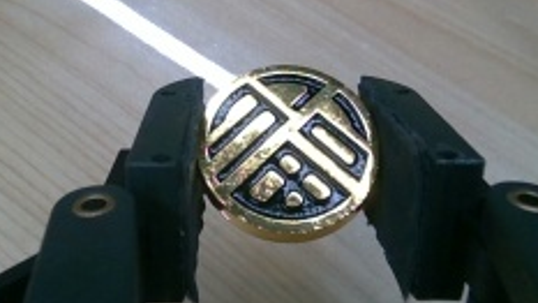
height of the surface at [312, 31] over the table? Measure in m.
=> approx. 0.000 m
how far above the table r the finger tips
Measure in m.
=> approx. 0.042 m
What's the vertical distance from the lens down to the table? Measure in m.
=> approx. 0.143 m
